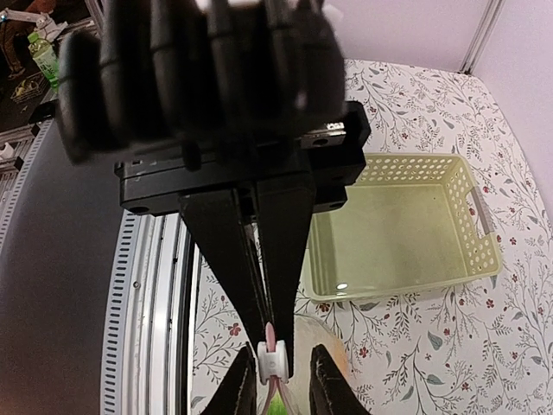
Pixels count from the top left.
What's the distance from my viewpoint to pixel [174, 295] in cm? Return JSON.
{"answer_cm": 41.0}
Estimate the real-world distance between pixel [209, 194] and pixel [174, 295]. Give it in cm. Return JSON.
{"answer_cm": 36.9}
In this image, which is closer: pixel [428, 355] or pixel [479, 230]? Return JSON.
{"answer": "pixel [428, 355]"}
